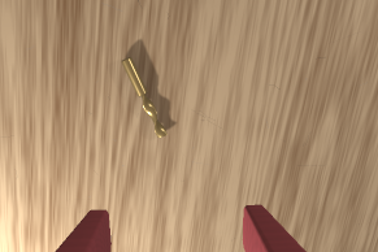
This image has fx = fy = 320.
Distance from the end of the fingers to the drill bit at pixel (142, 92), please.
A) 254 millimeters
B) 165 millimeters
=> A)
